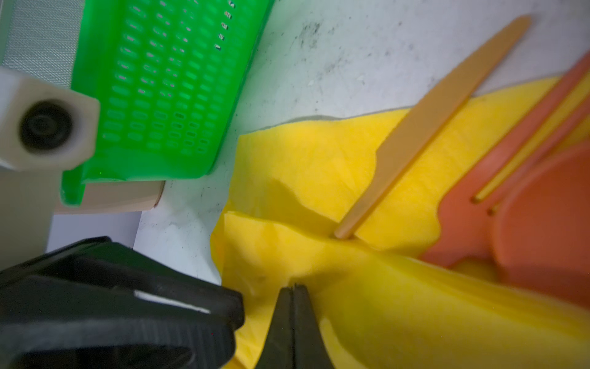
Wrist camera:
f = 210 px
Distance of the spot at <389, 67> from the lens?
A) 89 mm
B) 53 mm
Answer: A
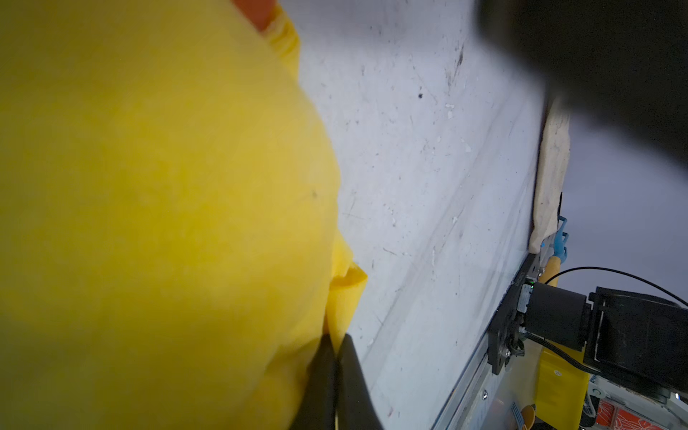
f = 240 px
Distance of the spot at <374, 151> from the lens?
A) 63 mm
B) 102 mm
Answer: B
